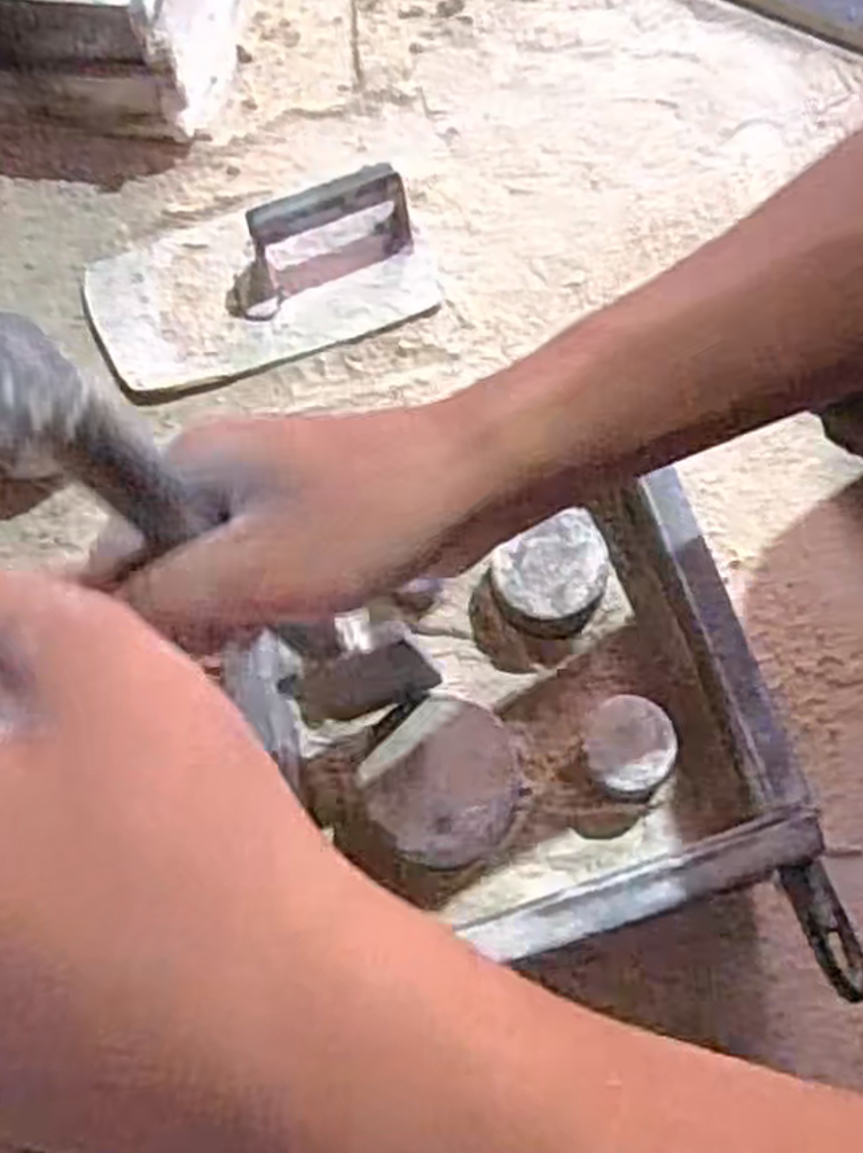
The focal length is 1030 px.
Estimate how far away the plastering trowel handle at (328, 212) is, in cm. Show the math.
Opposite edges: (245, 274), (410, 215)
Actual size ≈ 11.9 cm
Apparent size = √((410 - 245)² + (274 - 215)²) = 175 px
Distance from the camera = focal length × actual size / apparent size = 1030 × 11.9 / 175 = 70.0 cm
